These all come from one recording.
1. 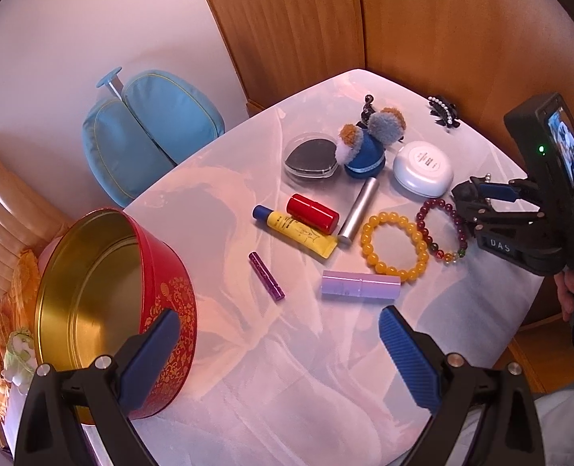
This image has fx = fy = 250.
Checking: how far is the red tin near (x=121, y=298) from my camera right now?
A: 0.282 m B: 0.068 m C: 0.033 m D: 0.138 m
A
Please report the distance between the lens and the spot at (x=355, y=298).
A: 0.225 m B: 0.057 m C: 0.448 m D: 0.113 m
A
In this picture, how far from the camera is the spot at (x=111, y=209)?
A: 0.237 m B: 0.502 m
A
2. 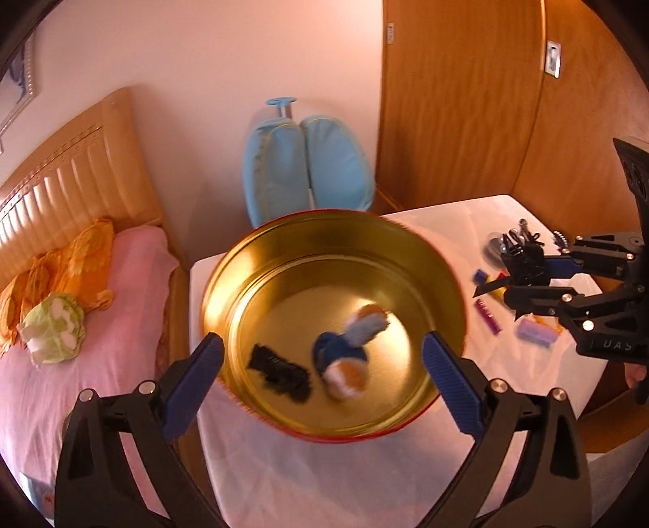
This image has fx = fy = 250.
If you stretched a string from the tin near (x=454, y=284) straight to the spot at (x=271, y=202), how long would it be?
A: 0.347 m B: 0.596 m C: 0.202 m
B
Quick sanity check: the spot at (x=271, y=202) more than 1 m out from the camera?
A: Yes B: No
B
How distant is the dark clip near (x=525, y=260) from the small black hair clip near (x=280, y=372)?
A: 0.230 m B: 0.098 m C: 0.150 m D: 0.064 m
A
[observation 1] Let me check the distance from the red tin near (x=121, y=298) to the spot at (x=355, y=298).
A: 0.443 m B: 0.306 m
B
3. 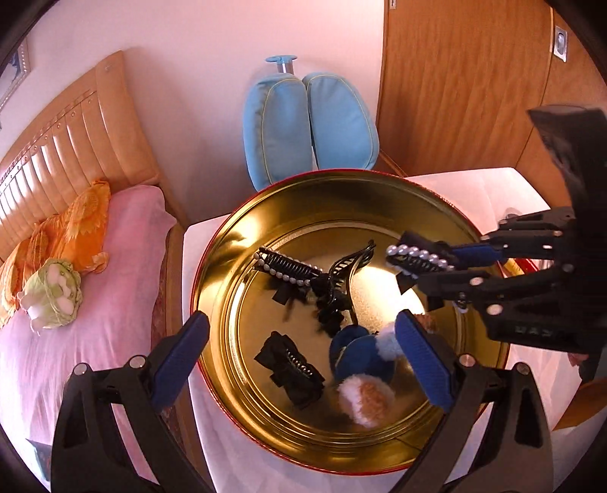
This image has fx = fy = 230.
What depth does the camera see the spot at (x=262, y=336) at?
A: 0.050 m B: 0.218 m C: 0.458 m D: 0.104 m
B
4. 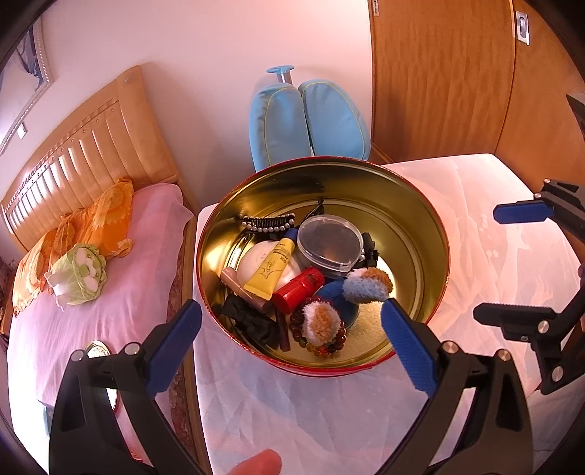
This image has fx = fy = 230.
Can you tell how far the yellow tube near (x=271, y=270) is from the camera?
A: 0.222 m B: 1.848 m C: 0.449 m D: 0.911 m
A
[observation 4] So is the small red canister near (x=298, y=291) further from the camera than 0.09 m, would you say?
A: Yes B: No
A
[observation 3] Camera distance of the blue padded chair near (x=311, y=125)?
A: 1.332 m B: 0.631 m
B
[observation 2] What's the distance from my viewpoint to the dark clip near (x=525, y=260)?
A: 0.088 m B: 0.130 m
B
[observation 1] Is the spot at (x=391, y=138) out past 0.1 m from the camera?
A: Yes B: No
A
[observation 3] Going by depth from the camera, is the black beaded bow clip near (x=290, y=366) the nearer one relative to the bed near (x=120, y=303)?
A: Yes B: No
A
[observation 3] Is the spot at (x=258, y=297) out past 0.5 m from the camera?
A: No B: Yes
A
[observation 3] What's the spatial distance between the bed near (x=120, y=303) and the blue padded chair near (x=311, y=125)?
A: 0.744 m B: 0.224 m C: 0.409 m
A
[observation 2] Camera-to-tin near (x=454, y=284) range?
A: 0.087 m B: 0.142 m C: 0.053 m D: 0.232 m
D
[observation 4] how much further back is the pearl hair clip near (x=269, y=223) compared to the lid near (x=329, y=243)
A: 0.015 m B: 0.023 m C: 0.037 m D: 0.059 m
D
